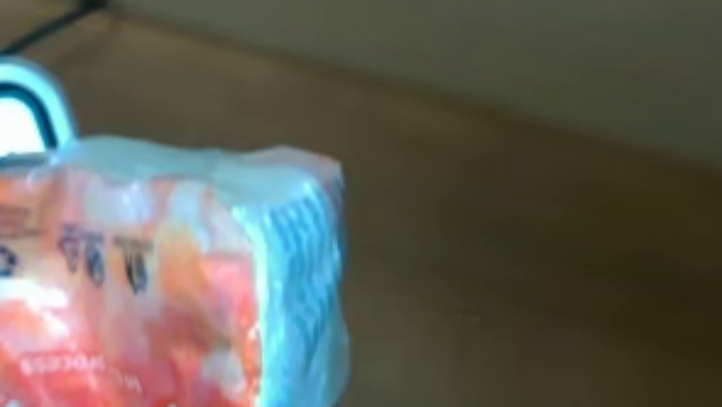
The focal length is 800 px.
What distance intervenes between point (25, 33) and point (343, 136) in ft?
0.609

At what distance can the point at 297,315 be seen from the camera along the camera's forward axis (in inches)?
3.39

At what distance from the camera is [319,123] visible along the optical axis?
46.8 centimetres

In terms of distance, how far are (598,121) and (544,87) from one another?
2.35 inches

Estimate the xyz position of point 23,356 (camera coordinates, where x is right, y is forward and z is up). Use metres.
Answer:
(-0.041, 0.089, -0.018)

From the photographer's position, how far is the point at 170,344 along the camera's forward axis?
82mm

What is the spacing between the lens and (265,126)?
0.449 metres

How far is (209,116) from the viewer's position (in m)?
0.434

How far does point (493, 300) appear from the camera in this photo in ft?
1.571

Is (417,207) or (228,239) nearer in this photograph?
(228,239)

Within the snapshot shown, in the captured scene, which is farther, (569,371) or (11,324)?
(569,371)

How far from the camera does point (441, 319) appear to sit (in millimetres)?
454

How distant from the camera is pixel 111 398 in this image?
88 mm

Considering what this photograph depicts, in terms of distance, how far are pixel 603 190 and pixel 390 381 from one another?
0.222m

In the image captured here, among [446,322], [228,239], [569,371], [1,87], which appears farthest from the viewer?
[569,371]

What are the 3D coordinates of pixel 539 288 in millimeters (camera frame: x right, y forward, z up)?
(104, 500, -52)

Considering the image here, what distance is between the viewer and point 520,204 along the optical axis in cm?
52.0

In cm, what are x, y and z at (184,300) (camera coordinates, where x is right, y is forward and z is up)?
(-1.8, 7.9, -1.0)

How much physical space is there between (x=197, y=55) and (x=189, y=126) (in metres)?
0.046

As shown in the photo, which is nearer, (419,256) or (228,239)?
(228,239)

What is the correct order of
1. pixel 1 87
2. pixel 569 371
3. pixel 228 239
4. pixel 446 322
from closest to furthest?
pixel 228 239 → pixel 1 87 → pixel 446 322 → pixel 569 371

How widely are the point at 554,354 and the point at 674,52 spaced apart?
0.184 m

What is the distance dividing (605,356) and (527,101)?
16.5 cm
